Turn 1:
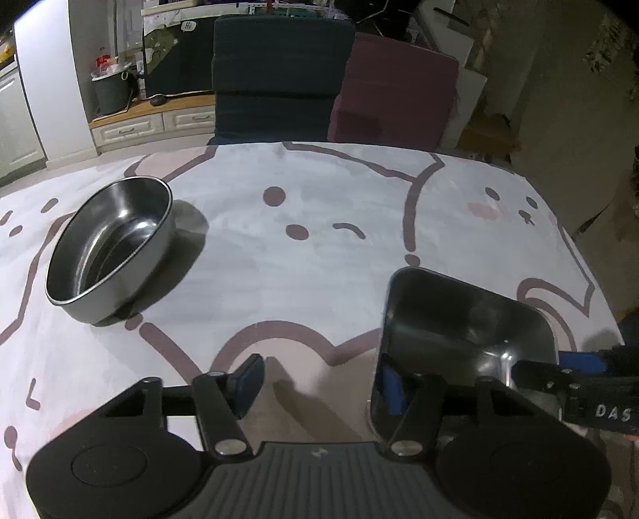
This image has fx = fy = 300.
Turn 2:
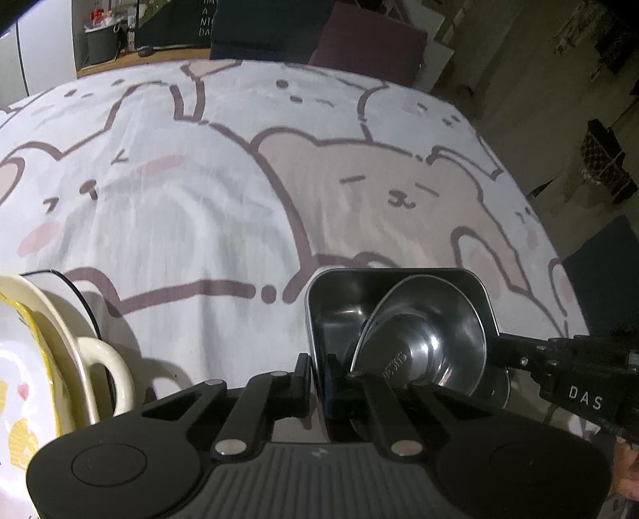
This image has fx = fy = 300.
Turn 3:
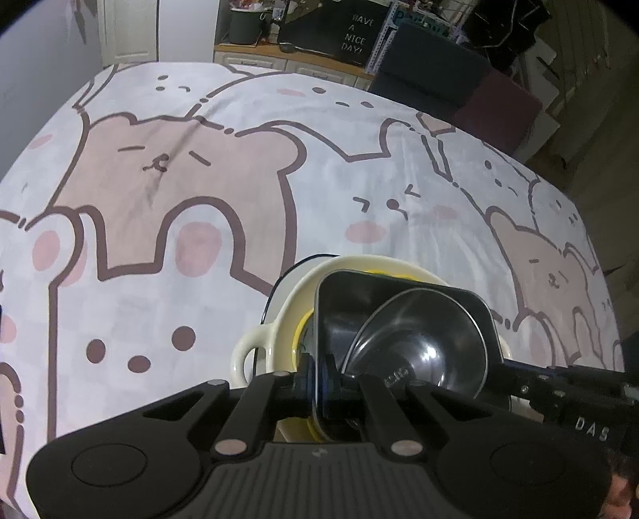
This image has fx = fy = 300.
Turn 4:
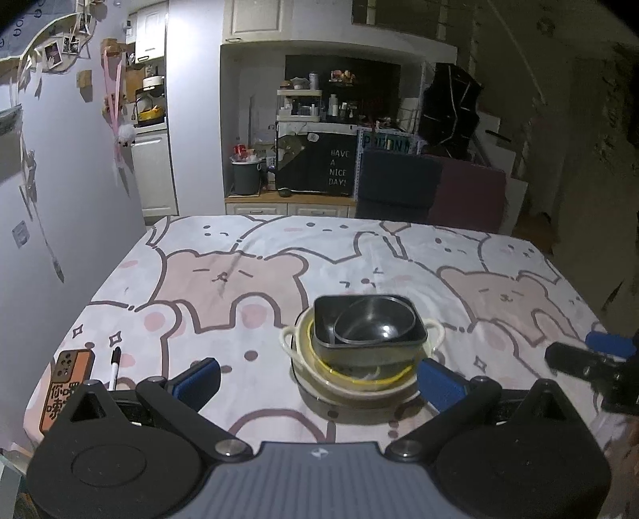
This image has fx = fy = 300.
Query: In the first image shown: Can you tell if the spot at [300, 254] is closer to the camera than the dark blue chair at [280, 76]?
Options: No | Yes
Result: Yes
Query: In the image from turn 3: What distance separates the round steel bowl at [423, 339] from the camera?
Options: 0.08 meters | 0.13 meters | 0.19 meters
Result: 0.19 meters
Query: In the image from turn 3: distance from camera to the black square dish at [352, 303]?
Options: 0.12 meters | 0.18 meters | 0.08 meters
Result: 0.18 meters
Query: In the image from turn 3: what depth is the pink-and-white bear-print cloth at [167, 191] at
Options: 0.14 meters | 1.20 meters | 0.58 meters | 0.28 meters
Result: 0.28 meters
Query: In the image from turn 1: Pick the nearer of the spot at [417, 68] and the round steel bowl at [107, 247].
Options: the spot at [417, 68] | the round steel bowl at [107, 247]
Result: the round steel bowl at [107, 247]
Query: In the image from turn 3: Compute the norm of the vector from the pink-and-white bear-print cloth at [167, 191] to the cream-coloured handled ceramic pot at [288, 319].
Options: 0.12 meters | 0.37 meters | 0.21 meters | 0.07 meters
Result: 0.21 meters
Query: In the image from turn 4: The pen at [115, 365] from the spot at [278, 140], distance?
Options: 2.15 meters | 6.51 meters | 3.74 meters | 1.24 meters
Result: 2.15 meters
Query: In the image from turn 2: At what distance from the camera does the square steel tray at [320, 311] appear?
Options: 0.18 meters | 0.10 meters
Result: 0.18 meters
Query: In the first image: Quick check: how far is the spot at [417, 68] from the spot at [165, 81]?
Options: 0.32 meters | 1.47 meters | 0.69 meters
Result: 1.47 meters
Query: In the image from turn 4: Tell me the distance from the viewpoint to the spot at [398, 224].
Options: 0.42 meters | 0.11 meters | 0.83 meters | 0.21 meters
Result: 0.83 meters
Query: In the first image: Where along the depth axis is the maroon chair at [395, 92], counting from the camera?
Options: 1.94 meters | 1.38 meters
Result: 1.38 meters
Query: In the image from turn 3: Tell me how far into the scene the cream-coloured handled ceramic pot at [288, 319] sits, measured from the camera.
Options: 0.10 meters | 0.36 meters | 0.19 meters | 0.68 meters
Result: 0.19 meters
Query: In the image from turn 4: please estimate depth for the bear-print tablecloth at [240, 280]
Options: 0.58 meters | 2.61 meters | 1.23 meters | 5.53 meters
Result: 0.58 meters
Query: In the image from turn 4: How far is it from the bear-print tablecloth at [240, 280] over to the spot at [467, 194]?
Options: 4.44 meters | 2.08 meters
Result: 2.08 meters
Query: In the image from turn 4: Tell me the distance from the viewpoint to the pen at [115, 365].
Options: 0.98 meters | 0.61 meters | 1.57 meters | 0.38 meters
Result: 0.38 meters
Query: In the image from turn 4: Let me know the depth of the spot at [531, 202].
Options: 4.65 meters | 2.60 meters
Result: 2.60 meters
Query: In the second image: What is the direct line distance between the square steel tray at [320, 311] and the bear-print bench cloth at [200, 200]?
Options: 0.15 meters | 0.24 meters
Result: 0.15 meters
